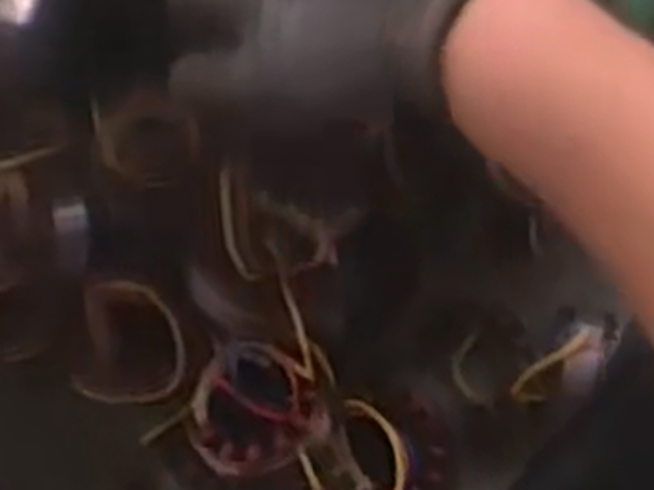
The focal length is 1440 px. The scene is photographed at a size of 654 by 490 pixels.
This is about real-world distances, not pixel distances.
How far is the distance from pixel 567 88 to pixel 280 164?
1.638ft

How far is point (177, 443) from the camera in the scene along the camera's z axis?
2.978 ft

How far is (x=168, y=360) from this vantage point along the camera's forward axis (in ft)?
3.002

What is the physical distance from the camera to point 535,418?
91.5cm

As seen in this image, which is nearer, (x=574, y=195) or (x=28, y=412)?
(x=574, y=195)

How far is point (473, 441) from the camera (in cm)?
93.1

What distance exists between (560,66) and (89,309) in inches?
20.04

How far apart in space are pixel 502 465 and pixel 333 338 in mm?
135

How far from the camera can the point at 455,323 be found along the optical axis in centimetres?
93.4

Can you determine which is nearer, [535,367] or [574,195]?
[574,195]

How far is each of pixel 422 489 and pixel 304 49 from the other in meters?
0.459

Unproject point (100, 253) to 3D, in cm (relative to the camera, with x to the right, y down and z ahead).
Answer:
(-13.9, 0.4, 91.7)

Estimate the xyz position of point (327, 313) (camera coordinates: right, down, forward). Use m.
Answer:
(0.001, 0.043, 0.926)

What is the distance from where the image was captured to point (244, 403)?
0.863 metres

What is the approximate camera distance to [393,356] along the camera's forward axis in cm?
94.9

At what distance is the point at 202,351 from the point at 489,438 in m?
0.192

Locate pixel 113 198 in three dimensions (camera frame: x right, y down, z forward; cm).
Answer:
(-13.1, -2.9, 91.1)

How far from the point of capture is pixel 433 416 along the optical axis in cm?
91.2

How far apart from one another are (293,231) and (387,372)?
12.6 centimetres

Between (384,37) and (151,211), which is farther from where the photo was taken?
(151,211)

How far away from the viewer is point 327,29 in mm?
490
